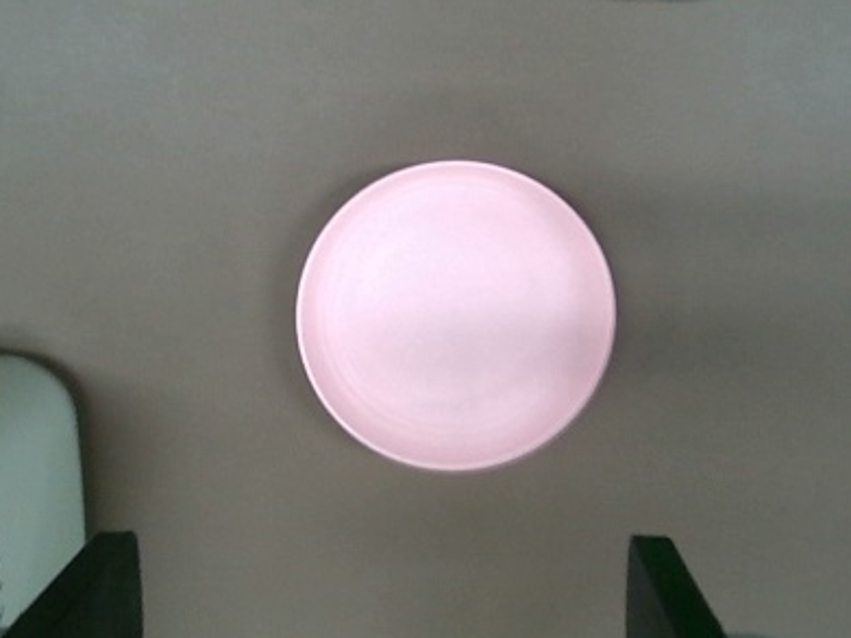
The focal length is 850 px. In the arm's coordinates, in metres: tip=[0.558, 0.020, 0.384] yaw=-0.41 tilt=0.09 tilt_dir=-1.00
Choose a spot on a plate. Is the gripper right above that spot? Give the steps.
Plate: pixel (455, 290)
Going straight down, the gripper lands at: (375, 283)
Gap right in the picture ≈ 0.052 m
Gap up in the picture ≈ -0.007 m
Picture right, in the arm's axes = (cos(yaw), sin(yaw)) = (cos(-0.41), sin(-0.41)) = (0.917, -0.399)
Picture up, in the arm's axes = (-sin(yaw), cos(yaw)) = (0.399, 0.917)
Move = gap right × picture right + gap up × picture up = 0.052 × (0.917, -0.399) + (-0.007) × (0.399, 0.917) = (0.045, -0.027) m
Goal = tip + move = (0.558, 0.020) + (0.045, -0.027) = (0.603, -0.007) m
Length of the move = √(0.045² + (-0.027)²) = 0.052 m
Lined up (within 0.02 m)? 0.052 ≥ 0.02, so no
